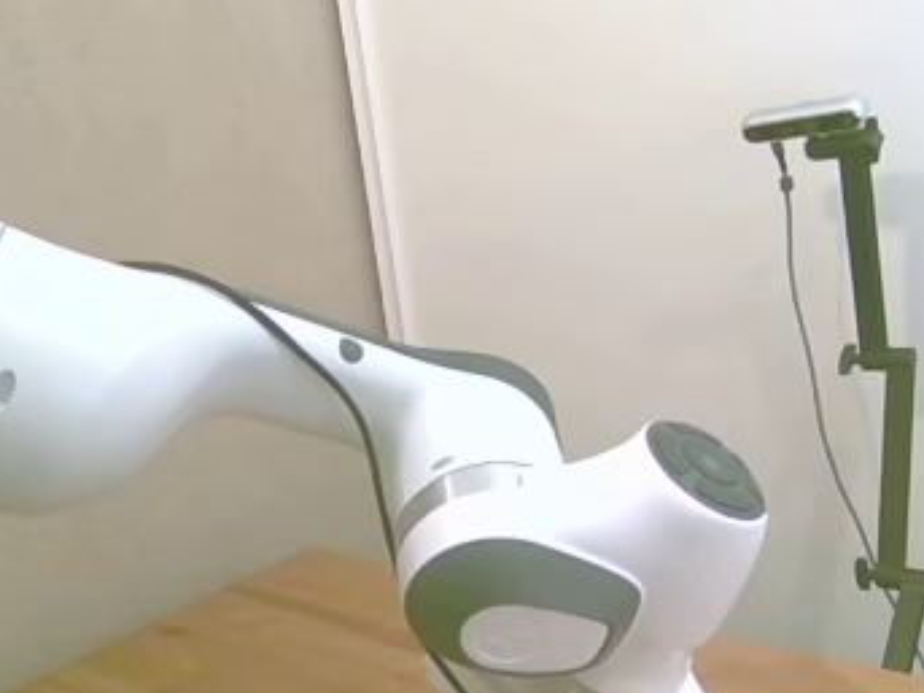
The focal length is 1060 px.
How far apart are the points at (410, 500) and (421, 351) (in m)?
0.092
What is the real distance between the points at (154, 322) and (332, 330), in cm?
13.1
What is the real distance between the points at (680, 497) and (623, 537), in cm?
3.2
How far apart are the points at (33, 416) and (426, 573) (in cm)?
18.5
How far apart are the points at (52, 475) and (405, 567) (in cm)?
17.2
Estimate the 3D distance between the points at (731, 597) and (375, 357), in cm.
21.4
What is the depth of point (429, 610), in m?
0.485
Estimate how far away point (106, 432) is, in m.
0.395
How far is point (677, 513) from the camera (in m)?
0.483
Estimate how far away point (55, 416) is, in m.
0.380
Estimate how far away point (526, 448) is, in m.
0.523
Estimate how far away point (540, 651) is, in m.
0.494
